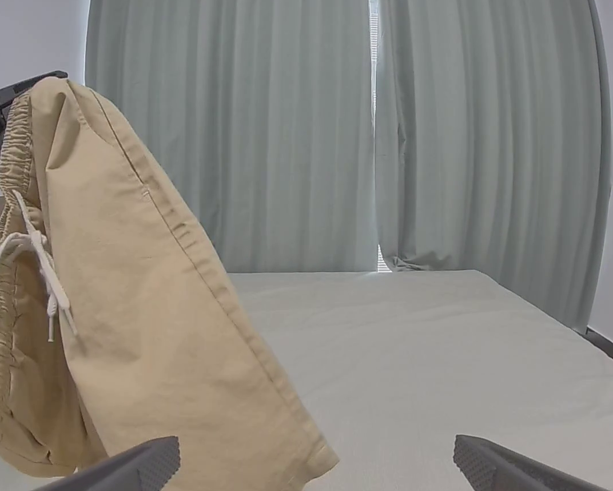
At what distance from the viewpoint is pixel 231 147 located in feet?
4.583

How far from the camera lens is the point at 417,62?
121.6 cm

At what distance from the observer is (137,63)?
133.2 centimetres

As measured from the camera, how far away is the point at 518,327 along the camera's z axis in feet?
2.445

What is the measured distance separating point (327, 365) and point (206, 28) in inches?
62.64

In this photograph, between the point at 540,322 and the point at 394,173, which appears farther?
the point at 394,173

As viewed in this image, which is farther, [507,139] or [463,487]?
[507,139]

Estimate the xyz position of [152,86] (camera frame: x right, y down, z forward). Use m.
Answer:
(-0.779, -0.834, 1.360)

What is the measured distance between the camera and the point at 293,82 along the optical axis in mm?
1324

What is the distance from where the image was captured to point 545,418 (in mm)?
368

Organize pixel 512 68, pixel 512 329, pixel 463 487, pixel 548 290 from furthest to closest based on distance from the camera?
1. pixel 548 290
2. pixel 512 68
3. pixel 512 329
4. pixel 463 487

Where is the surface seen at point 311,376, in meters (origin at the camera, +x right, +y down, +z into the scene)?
(0.009, 0.268, 0.574)

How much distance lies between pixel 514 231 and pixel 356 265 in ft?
2.774

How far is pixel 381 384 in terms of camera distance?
0.531 metres

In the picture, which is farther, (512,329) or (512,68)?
(512,68)

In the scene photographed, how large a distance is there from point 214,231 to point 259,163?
0.414 m

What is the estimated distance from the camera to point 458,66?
3.957ft

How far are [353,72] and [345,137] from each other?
31.2cm

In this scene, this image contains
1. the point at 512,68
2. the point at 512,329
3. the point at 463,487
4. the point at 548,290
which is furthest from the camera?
the point at 548,290

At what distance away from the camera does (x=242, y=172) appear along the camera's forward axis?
1422mm

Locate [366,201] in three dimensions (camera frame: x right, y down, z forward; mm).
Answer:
(281, -210, 1397)

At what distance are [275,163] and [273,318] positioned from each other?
0.796 meters

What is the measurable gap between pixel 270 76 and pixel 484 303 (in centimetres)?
133.1
